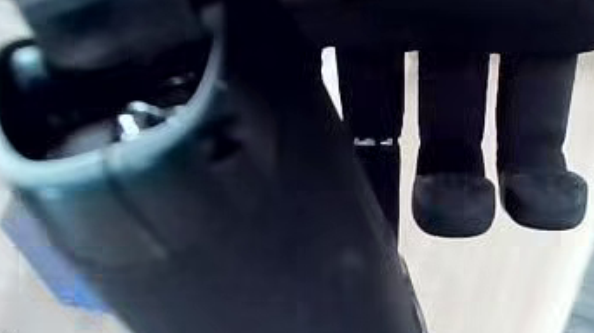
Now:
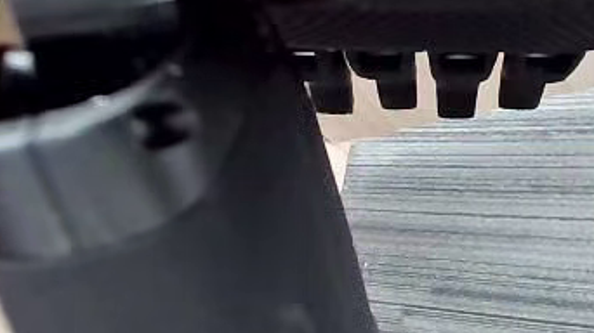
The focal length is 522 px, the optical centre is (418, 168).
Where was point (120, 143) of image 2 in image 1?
moved
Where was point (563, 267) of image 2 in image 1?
out of view
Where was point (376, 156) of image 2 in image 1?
out of view
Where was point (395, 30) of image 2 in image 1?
on the gripper
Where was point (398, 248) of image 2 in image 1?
out of view
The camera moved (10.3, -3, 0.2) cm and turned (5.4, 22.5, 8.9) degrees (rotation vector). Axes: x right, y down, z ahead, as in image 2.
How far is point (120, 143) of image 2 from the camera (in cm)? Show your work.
In image 1: it moved, so can't triangulate
Estimated depth ≈ 4.3 cm
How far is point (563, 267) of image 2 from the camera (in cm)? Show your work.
In image 1: out of view, so can't triangulate
Estimated depth ≈ 60.3 cm
